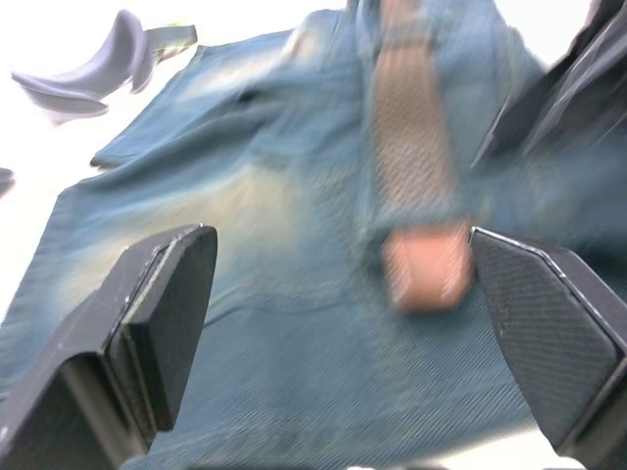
From the camera's viewpoint, is the spot at pixel (12, 398) closer in than the spot at pixel (292, 151)?
yes
What's the camera depth reading for the spot at pixel (144, 130) (centimeters)? Leave out the unit.
34
Between the spot at pixel (302, 143) and the spot at pixel (308, 265), which is at greater depth?
spot at pixel (302, 143)
how far between the spot at pixel (308, 265) and the spot at pixel (250, 312)
Measure in centimeters. Leave out the unit.
4
